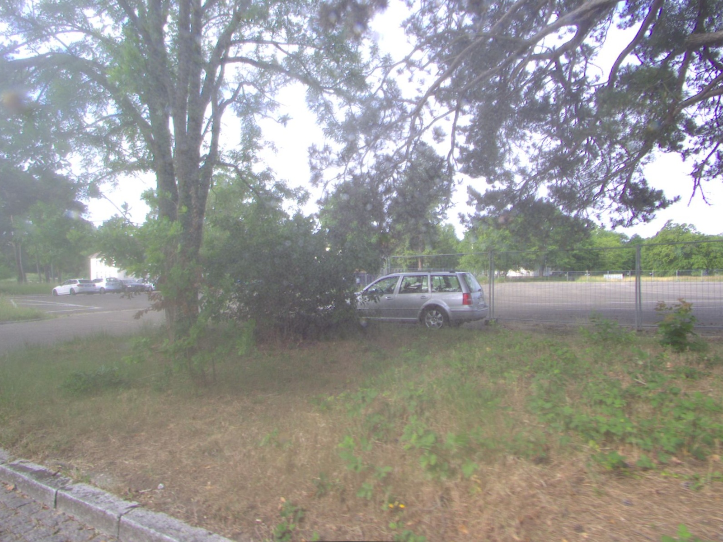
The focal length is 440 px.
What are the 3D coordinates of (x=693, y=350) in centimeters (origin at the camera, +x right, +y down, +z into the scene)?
(512, 118, 697)

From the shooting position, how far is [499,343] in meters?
8.06

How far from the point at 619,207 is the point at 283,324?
946cm

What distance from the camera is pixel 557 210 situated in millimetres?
11938

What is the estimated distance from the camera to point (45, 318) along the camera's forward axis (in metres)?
16.5

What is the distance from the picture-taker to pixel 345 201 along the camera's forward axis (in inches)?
339

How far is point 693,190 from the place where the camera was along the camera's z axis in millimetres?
9220

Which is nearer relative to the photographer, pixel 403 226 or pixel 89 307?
pixel 403 226

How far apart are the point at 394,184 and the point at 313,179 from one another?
1.50m

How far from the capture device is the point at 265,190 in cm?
1086

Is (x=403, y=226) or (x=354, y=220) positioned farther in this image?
(x=403, y=226)

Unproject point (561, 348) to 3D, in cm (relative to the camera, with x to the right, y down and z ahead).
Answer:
(304, 113, 681)

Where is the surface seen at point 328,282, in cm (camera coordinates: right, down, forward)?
(-58, 21, 776)

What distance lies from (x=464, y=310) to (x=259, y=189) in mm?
5702

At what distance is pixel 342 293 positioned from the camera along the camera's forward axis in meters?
9.35

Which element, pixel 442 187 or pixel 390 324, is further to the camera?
pixel 390 324

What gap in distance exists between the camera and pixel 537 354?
669cm

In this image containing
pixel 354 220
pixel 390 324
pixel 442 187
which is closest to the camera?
pixel 354 220

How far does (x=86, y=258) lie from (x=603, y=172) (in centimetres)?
1097

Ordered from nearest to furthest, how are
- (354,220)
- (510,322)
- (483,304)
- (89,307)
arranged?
(354,220), (483,304), (510,322), (89,307)

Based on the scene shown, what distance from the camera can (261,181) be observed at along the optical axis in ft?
33.7

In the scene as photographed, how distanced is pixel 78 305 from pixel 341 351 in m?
20.3

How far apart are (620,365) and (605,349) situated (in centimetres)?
25
